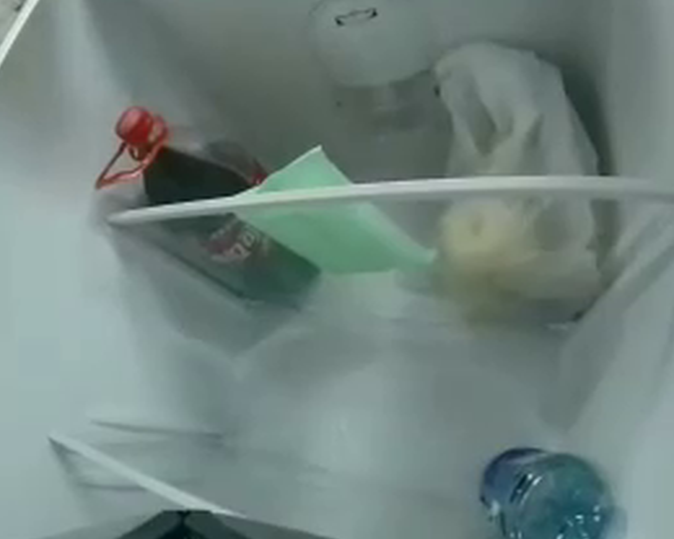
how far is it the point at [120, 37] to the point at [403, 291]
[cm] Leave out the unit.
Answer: 41
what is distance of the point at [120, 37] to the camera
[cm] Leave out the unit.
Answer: 31
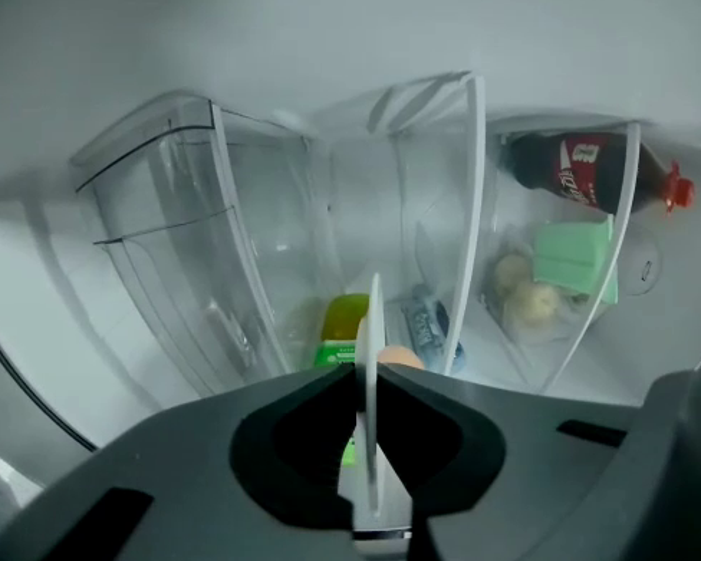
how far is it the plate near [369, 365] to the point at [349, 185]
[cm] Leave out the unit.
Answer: 36
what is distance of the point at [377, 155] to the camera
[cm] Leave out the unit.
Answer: 35
